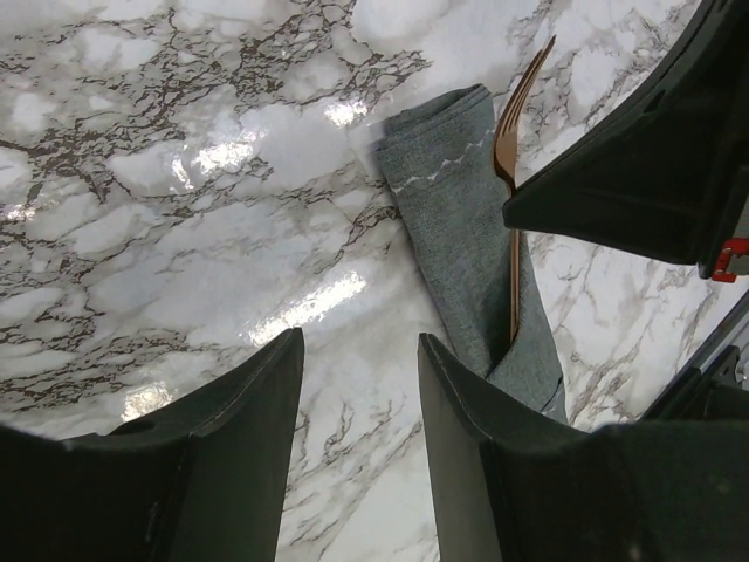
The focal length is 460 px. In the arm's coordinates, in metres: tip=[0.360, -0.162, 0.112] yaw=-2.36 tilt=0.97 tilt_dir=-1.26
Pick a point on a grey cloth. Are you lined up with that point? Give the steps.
Grey cloth: pixel (435, 146)
Going straight down, the gripper lands at: (258, 316)
Gap right in the image ≈ 0.084 m
Gap up in the image ≈ 0.087 m
Image right, in the arm's axes = (cos(yaw), sin(yaw)) = (cos(-2.36), sin(-2.36)) = (-0.710, -0.704)
Image up, in the arm's axes = (-sin(yaw), cos(yaw)) = (0.704, -0.710)
Move = gap right * image right + gap up * image up = 0.084 * (-0.710, -0.704) + 0.087 * (0.704, -0.710) = (0.002, -0.121) m
Target = tip + move = (0.360, -0.162) + (0.002, -0.121) = (0.362, -0.283) m
Length of the move = sqrt(0.002^2 + (-0.121)^2) = 0.121 m
Lined up (within 0.02 m)? 0.121 >= 0.02, so no
